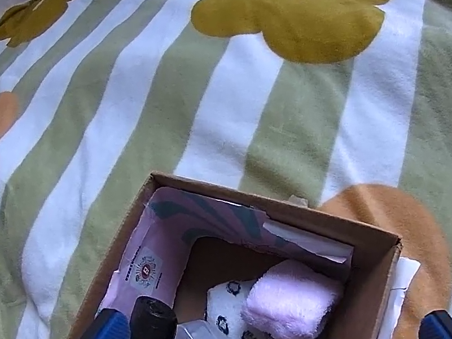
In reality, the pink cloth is 5 cm wide.
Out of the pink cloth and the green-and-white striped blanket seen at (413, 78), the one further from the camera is the green-and-white striped blanket.
